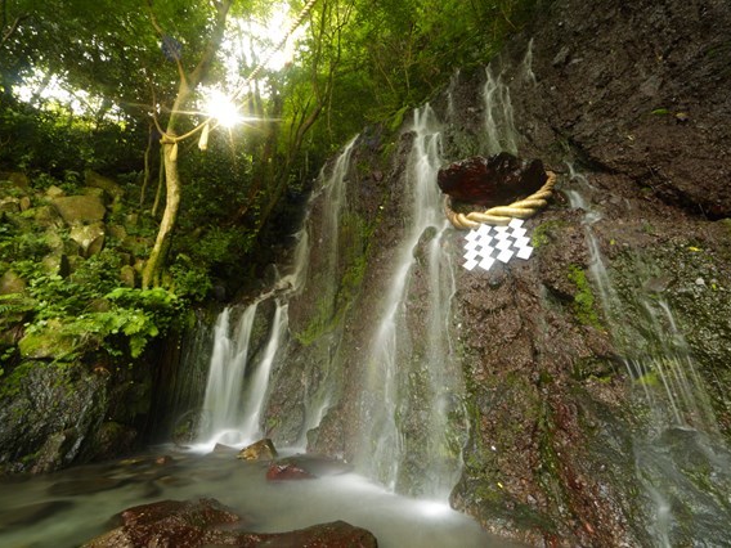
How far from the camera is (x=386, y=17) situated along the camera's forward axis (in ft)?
32.6

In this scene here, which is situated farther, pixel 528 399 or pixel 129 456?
pixel 129 456

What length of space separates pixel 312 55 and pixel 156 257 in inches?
332

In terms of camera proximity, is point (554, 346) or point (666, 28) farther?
point (666, 28)

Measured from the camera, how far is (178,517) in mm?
2897

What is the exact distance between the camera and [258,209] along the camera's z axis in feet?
36.8

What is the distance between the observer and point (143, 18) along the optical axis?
8429mm

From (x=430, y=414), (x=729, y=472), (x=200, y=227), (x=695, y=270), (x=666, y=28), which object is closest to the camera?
(x=729, y=472)

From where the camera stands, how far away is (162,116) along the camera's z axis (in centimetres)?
1063

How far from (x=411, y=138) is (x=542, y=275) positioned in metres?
4.88

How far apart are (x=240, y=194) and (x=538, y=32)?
29.2 ft

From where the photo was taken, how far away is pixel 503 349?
386 centimetres

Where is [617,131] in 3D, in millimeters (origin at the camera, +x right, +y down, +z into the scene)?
(3738, -2116, 5063)

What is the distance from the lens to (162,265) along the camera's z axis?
6.98 m

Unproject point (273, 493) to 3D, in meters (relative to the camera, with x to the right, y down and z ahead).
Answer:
(-1.10, 2.61, 4.01)

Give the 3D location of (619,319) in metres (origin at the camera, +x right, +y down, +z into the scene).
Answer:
(2.54, 0.46, 3.41)

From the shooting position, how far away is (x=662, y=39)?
17.0 feet

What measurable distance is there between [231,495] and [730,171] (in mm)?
6857

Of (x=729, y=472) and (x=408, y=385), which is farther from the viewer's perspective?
(x=408, y=385)

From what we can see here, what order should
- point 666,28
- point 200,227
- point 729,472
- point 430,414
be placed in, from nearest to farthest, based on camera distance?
point 729,472 < point 430,414 < point 666,28 < point 200,227

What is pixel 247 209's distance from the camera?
10765mm

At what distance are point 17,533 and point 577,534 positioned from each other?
16.6 ft

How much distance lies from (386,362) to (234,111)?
408 centimetres
